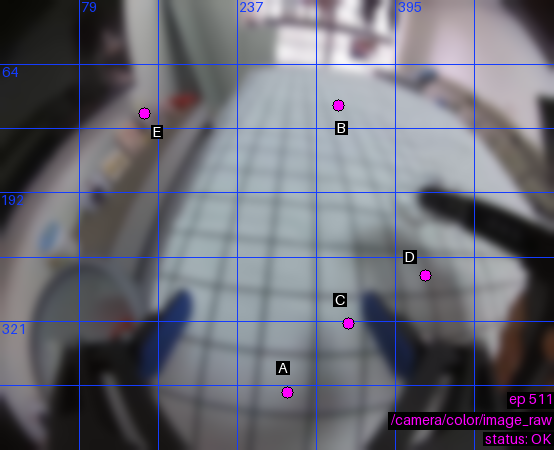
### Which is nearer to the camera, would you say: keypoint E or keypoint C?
keypoint C

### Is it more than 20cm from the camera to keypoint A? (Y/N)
N

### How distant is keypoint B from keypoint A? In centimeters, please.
50.5cm

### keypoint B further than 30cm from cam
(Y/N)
Y

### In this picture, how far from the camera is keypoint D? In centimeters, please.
16.7cm

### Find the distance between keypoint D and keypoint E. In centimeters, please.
141.8cm

